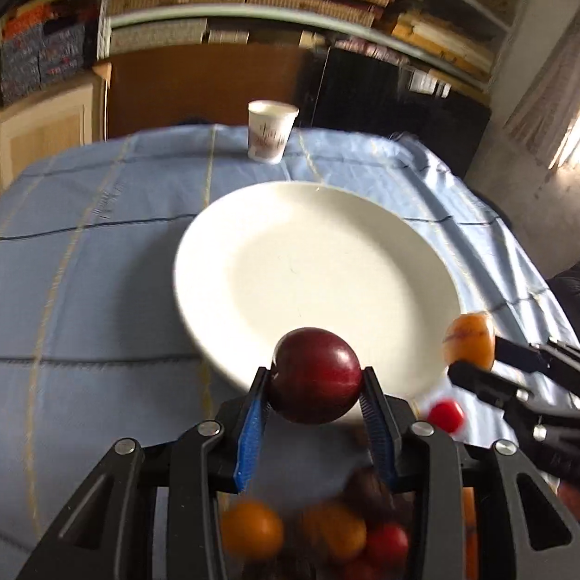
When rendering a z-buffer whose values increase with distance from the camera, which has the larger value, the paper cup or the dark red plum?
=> The paper cup
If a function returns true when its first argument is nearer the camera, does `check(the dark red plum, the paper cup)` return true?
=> Yes
